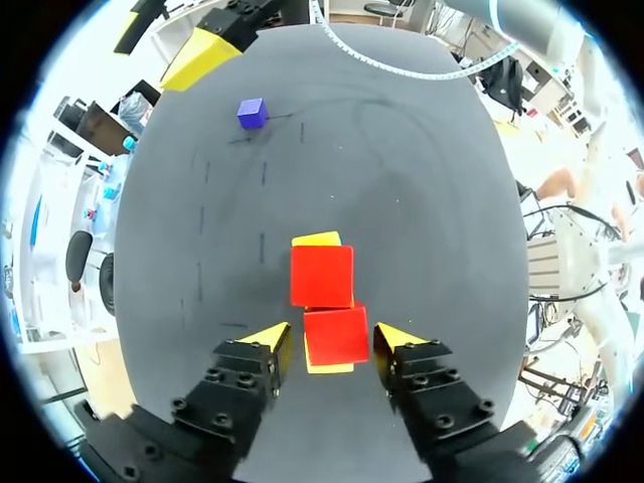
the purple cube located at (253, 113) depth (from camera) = 22 cm
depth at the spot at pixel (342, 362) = 10 cm
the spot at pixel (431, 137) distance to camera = 25 cm
